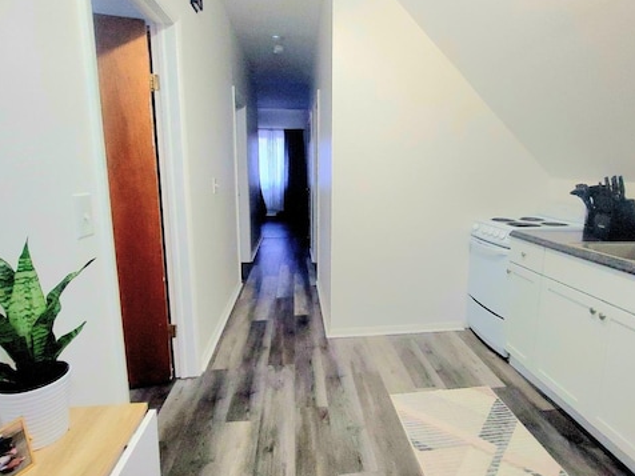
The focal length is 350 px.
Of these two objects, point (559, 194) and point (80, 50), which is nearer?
point (80, 50)

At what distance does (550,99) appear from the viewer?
206cm

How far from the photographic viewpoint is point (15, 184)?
853 mm

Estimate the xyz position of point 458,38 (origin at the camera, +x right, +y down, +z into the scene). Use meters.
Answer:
(0.92, -1.30, 2.22)

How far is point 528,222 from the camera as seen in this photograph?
2548 mm

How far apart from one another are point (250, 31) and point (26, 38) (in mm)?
3253

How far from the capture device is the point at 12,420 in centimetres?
74

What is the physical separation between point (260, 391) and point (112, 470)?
4.64 feet

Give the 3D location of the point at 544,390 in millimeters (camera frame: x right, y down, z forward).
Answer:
(1333, 885, 2025)

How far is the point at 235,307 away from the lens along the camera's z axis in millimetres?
3401

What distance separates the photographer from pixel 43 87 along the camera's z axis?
0.94 metres

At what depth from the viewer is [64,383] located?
2.67 feet

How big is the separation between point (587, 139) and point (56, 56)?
2.65m

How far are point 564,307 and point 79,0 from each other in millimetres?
2411

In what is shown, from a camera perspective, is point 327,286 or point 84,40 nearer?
point 84,40

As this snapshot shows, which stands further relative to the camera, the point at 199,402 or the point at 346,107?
the point at 346,107

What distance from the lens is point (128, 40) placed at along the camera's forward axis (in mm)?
1891

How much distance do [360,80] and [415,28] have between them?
530mm

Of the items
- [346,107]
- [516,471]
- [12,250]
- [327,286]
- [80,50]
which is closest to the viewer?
[12,250]

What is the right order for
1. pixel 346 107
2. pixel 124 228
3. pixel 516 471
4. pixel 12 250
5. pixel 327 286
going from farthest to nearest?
pixel 327 286 → pixel 346 107 → pixel 124 228 → pixel 516 471 → pixel 12 250

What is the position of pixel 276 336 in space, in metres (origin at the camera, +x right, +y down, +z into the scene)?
(-0.31, 0.77, 2.81)

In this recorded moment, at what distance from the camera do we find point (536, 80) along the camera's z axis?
6.64ft

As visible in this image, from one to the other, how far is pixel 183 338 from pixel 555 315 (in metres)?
2.15
